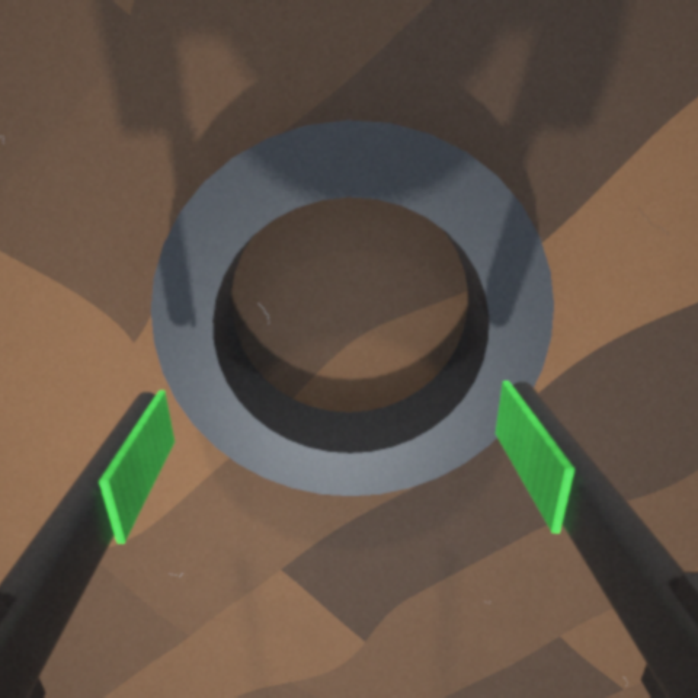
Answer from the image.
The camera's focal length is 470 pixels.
How far must you still advance to be level with the roll of tape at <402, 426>? Round it. Answer: 4 cm
Distance from the end of the fingers to point <262, 626>, please. Round it. Answer: 16 cm
If the gripper moves 10 cm in the direction it points, is it still short of point <592, 234>, or not? Answer: No
in the cam frame, jaws up or down toward the roll of tape Answer: Down
Distance and direction, both horizontal and vertical, from the gripper's aim to point <592, 234>? Round it. Answer: Right 8 cm, then up 3 cm
How far left/right must the TCP travel to sit in line with the roll of tape? Round it. Answer: Right 2 cm
